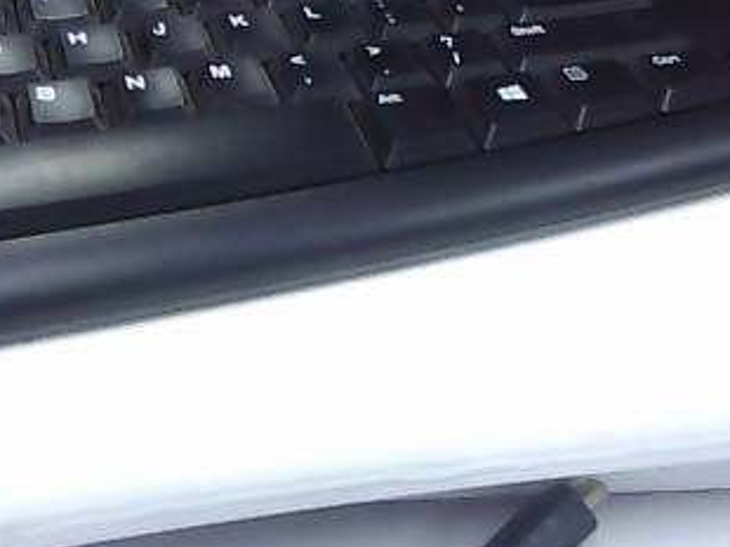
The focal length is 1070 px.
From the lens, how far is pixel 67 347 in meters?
0.202

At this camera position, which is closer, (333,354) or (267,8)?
(333,354)

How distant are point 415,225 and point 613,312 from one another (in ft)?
0.142

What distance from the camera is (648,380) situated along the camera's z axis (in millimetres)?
207

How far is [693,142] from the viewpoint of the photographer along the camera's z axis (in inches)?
9.61

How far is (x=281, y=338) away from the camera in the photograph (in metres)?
0.207

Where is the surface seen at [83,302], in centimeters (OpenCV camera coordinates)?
(-5.3, 0.5, 20.1)

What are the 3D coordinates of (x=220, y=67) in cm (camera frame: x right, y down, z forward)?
(-3.2, -4.6, 23.5)

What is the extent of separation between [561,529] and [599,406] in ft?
0.116

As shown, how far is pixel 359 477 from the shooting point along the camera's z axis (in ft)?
0.638

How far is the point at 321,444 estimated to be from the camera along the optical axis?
192 mm

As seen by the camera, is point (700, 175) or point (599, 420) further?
point (700, 175)

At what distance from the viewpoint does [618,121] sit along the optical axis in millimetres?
241

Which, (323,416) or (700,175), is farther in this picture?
(700,175)

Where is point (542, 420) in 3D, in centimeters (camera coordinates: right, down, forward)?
(3.2, 2.7, 20.0)

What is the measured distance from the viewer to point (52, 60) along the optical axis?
0.232 meters

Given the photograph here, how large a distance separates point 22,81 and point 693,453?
156 millimetres

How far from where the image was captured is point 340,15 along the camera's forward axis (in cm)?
25.3

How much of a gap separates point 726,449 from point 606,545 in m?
0.045

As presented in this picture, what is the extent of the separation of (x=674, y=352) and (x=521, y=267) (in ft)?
0.114

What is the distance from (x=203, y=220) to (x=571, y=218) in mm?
81
